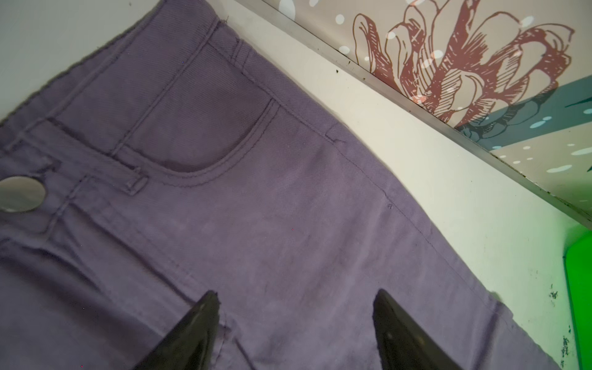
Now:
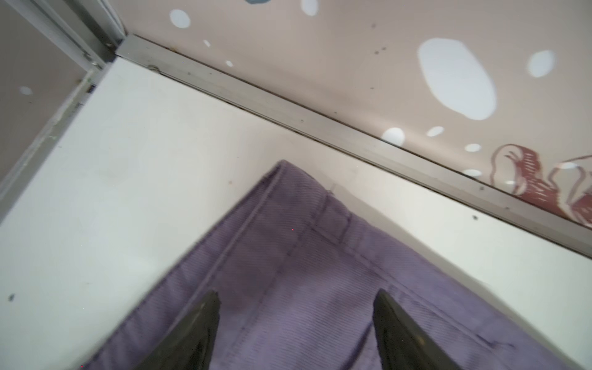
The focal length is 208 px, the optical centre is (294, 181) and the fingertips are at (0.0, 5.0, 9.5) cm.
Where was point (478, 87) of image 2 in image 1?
out of view
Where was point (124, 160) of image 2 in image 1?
out of view
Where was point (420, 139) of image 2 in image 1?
[306, 11]
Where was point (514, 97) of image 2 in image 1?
out of view
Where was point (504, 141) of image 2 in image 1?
[355, 10]
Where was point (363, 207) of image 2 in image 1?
[256, 49]
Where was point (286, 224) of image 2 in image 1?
[182, 30]
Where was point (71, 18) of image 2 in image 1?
out of view
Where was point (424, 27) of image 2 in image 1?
out of view
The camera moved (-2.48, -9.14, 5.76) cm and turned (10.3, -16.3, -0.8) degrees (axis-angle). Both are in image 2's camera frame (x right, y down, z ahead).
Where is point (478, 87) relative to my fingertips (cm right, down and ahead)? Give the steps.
In image 1: out of view, so can't triangulate
Estimated depth ~ 11.8 cm
Right of the camera ~ 10.5 cm
Down from the camera ~ -5.0 cm
From the fingertips = (right, down, depth) - fingertips = (10.5, -5.0, 11.8) - (0.0, 5.0, 9.5) = (10.5, -10.0, 2.3) cm
Between the fingers? no
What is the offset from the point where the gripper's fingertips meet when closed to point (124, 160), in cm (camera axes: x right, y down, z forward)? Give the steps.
In image 1: out of view, so can't triangulate
Estimated depth ~ 13.7 cm
Right of the camera = (x - centre x) * depth / focal length = (124 - 294) * 13.7 / 208 = -11.2 cm
Down from the camera = (y - centre y) * depth / focal length = (160 - 181) * 13.7 / 208 = -1.4 cm
From the fingertips = (right, down, depth) - fingertips = (-11.2, -1.4, 13.7) - (0.0, 5.0, 9.5) = (-11.2, -6.4, 4.2) cm
Between the fingers? no
